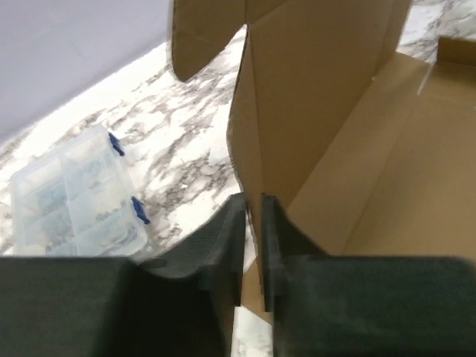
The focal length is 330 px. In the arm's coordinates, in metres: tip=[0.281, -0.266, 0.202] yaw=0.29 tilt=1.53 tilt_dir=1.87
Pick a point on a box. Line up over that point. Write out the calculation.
Box: pixel (76, 206)
Going straight down, the gripper lands at: (305, 302)
Gap right in the picture ≈ -0.247 m
Gap up in the picture ≈ 0.108 m
Picture right, in the arm's axes = (cos(yaw), sin(yaw)) = (cos(0.29), sin(0.29)) = (0.958, 0.286)
Picture up, in the arm's axes = (-sin(yaw), cos(yaw)) = (-0.286, 0.958)
Move = gap right × picture right + gap up × picture up = -0.247 × (0.958, 0.286) + 0.108 × (-0.286, 0.958) = (-0.268, 0.033) m
Goal = tip + move = (0.281, -0.266) + (-0.268, 0.033) = (0.013, -0.233) m
Distance to move = √((-0.268)² + 0.033²) = 0.270 m
Already lined up (within 0.02 m)? 0.270 ≥ 0.02, so no
